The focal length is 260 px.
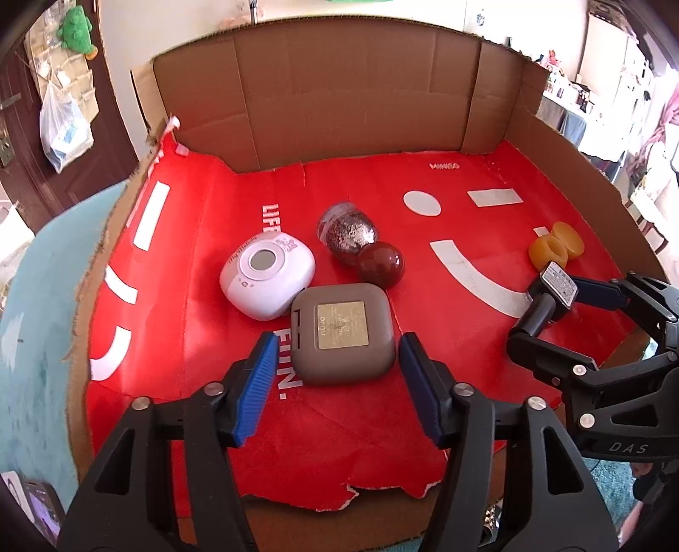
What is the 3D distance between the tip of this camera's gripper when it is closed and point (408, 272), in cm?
6.2

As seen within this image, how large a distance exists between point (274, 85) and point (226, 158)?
7.9 centimetres

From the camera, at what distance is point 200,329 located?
123 mm

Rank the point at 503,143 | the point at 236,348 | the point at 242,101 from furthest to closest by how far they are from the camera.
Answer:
the point at 503,143, the point at 242,101, the point at 236,348

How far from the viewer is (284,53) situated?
14.4cm

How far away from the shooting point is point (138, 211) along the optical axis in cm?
12.4

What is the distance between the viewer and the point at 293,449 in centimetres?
10.0

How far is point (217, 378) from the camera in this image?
114 mm

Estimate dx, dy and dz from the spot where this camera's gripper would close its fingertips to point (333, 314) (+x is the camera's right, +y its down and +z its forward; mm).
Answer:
(-1, -14, -9)

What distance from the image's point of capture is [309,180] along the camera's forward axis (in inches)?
8.44

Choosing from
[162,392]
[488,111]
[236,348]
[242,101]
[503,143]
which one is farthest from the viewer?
[503,143]

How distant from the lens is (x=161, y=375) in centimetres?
9.8

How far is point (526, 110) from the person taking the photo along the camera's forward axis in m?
0.188

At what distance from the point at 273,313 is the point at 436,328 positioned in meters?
0.088

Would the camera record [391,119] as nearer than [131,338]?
No

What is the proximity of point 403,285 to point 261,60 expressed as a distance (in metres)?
0.194

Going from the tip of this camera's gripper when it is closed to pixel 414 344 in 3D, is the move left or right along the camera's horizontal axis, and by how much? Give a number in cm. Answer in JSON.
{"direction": "right", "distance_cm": 3.3}

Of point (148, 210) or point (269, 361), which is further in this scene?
point (148, 210)

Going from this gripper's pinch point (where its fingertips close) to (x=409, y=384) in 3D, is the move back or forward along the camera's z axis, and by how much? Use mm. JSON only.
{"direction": "back", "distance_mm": 34}

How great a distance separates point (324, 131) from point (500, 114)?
19.7 cm

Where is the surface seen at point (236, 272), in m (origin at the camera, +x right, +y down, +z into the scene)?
(-0.052, 0.001, 0.130)

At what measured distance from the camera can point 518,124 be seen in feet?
0.682

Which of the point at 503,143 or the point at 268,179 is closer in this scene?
the point at 268,179

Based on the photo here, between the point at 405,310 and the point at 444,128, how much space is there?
7.83 inches

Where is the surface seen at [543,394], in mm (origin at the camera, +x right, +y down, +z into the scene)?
(123, 73, 107)

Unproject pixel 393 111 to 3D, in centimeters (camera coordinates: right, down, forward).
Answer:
(5.2, -14.5, 20.4)

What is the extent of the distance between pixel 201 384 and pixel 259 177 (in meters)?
0.181
